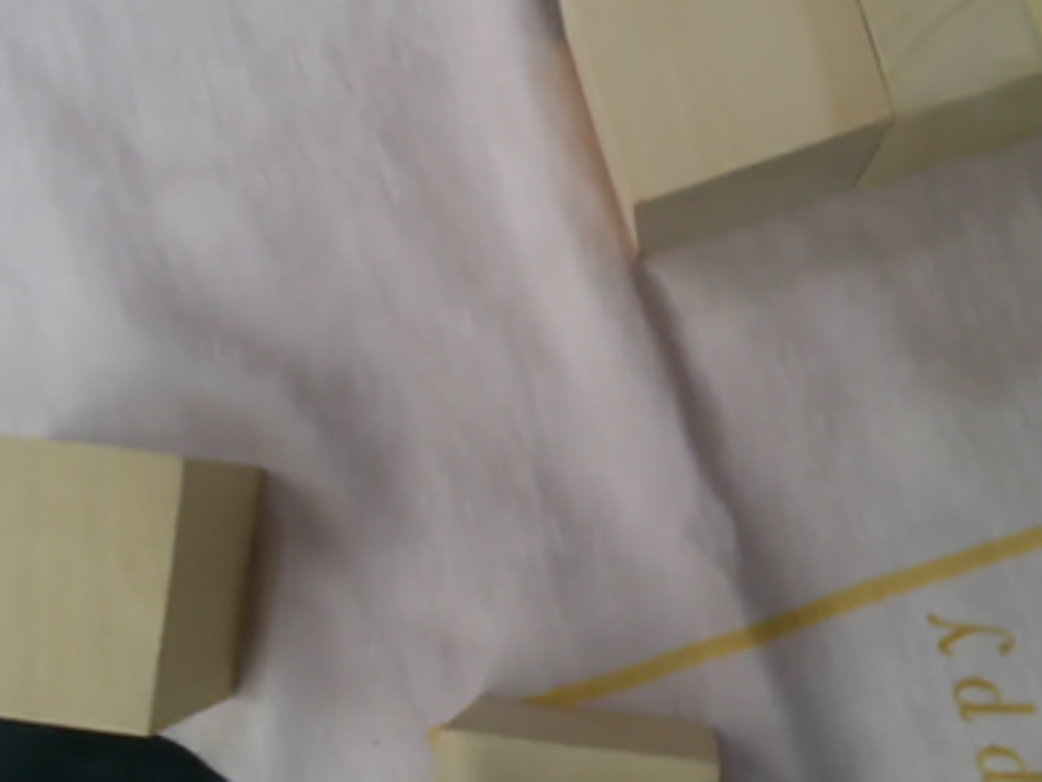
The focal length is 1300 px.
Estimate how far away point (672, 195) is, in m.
0.284
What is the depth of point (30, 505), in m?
0.282
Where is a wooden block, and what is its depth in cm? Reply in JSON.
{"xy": [82, 543], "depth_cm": 28.1}
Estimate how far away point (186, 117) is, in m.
0.343
